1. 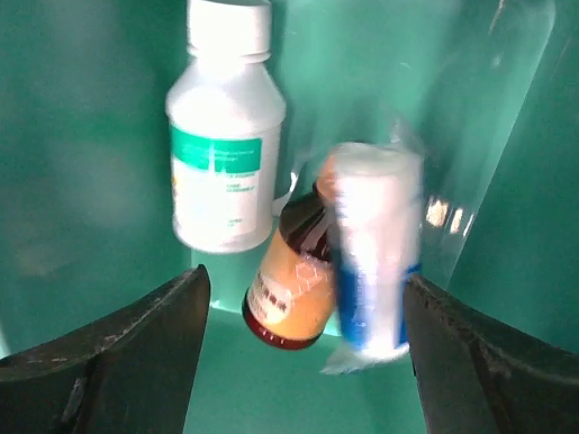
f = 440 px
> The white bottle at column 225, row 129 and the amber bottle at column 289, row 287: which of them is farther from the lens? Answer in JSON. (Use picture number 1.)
{"answer": "amber bottle"}
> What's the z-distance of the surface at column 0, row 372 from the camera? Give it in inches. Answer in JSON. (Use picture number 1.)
{"answer_in": 2.5}
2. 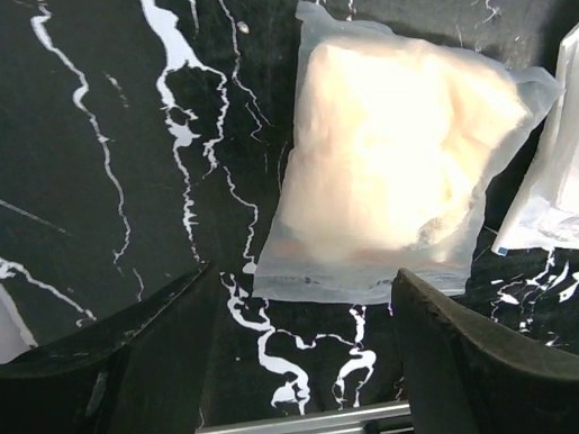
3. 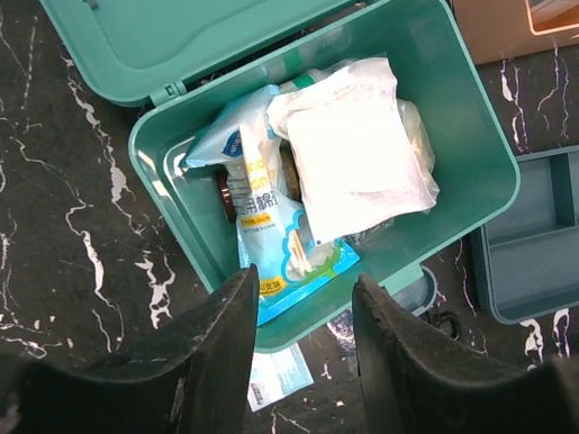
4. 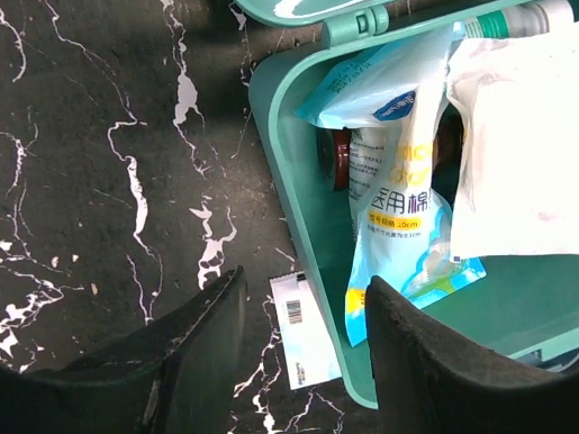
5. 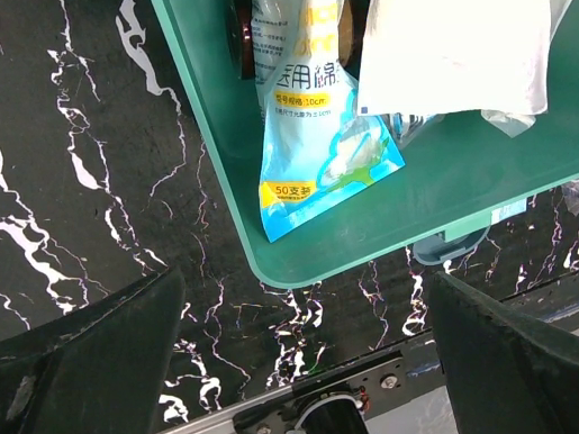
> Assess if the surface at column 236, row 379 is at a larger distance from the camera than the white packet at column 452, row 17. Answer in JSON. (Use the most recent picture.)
{"answer": true}
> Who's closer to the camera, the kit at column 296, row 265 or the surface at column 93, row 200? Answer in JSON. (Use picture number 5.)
{"answer": "kit at column 296, row 265"}
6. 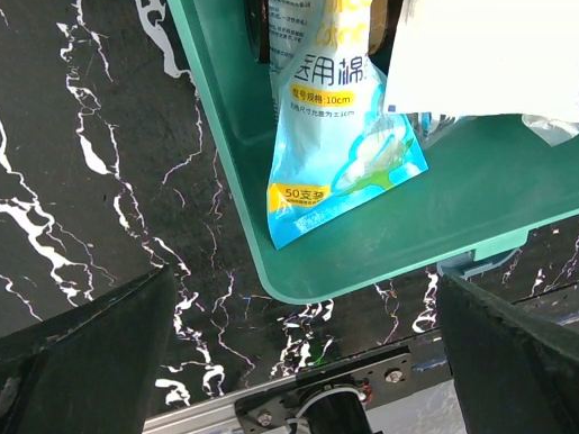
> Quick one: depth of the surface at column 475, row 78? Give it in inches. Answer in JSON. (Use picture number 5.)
{"answer_in": 7.9}
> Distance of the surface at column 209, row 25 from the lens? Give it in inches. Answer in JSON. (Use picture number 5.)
{"answer_in": 9.8}
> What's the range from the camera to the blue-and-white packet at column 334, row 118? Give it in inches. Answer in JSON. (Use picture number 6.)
{"answer_in": 6.7}
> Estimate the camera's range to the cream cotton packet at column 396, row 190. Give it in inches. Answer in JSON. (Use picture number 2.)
{"answer_in": 6.2}
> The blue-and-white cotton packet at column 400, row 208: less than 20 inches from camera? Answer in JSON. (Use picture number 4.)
{"answer": true}
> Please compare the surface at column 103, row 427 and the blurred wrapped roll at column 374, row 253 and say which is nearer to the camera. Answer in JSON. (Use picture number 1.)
{"answer": "surface at column 103, row 427"}
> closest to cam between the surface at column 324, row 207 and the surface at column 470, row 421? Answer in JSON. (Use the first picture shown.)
{"answer": "surface at column 470, row 421"}
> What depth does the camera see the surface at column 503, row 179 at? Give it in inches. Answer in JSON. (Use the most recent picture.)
{"answer_in": 8.8}
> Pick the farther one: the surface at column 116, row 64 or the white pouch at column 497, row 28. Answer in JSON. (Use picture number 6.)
{"answer": "surface at column 116, row 64"}
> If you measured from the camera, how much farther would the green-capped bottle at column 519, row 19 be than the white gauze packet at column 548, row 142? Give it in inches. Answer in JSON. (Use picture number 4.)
{"answer_in": 1.3}
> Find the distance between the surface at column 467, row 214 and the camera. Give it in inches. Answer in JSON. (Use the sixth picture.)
{"answer_in": 8.3}
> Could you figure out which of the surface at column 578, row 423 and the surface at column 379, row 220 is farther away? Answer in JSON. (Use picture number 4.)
{"answer": "surface at column 379, row 220"}
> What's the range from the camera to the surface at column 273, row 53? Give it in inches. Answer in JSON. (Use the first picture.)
{"answer_in": 7.2}
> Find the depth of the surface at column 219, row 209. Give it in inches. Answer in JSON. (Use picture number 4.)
{"answer_in": 11.1}
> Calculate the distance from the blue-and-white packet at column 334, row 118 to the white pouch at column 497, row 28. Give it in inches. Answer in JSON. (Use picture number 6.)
{"answer_in": 2.9}
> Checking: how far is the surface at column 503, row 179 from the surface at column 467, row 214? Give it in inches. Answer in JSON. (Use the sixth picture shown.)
{"answer_in": 1.3}
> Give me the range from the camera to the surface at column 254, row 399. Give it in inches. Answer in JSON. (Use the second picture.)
{"answer_in": 10.1}
